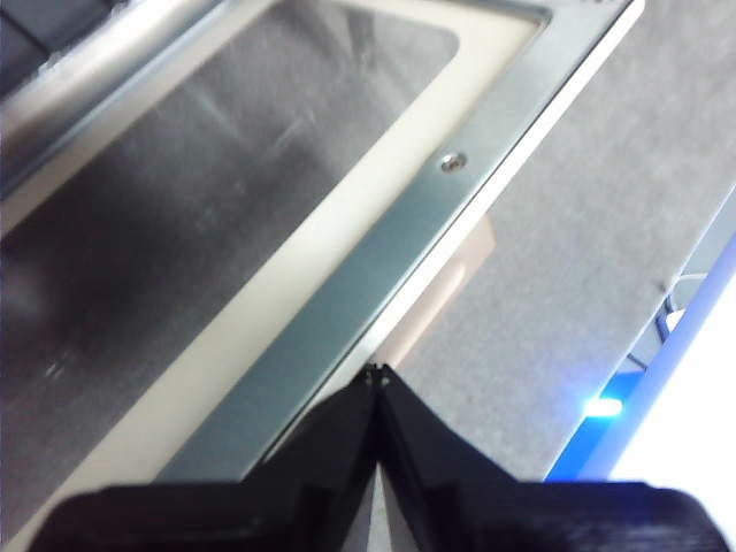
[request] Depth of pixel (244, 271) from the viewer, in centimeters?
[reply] 22 cm
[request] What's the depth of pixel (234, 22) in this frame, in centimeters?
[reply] 27 cm
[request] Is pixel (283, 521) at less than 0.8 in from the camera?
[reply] no
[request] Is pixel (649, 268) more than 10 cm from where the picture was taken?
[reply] yes
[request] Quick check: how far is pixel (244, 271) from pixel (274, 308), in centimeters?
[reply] 8 cm
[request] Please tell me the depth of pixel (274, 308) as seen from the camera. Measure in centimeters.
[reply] 15 cm
